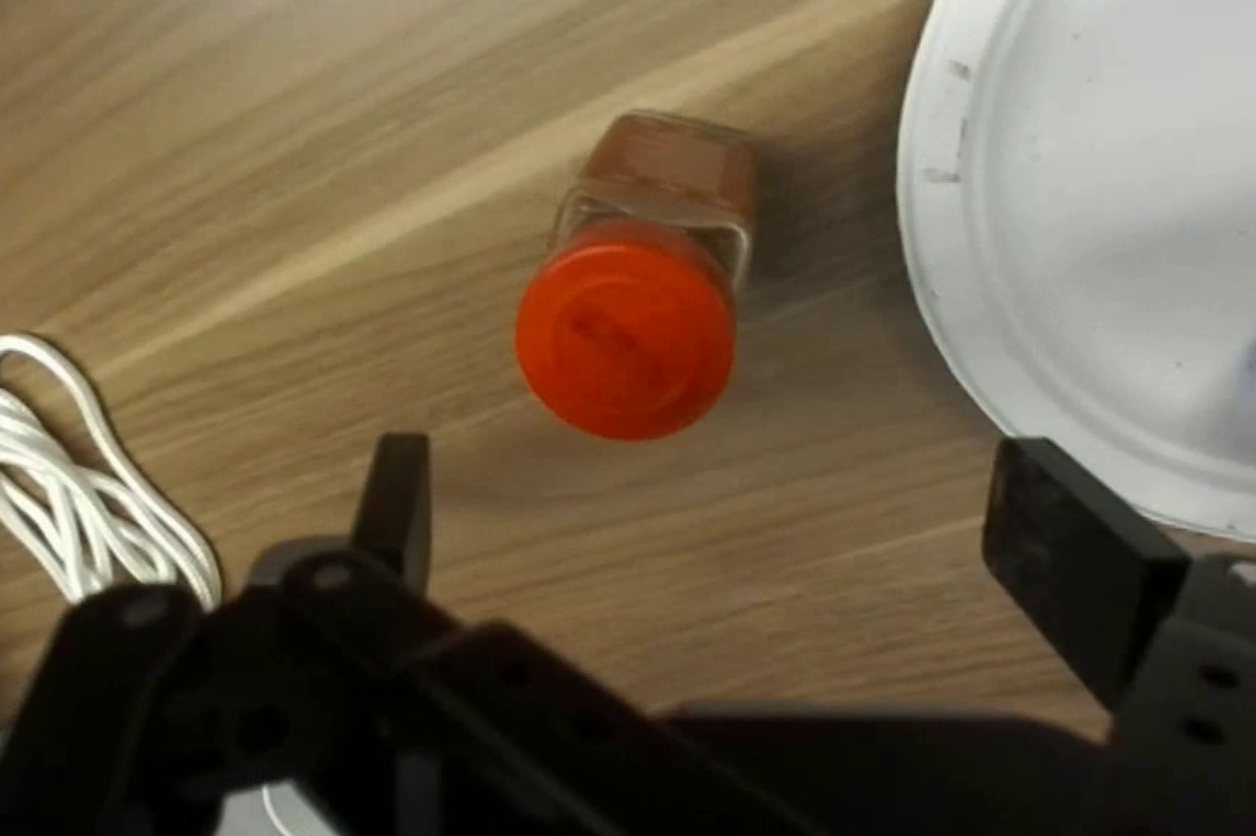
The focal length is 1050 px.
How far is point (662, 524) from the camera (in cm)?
34.9
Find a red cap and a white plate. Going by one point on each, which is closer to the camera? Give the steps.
Red cap: at (628, 303), depth ≈ 20.0 cm
White plate: at (1161, 141), depth ≈ 26.4 cm
Depths: 20.0 < 26.4
Closer to the camera: red cap
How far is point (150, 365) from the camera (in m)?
0.371
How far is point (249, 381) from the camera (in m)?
0.363
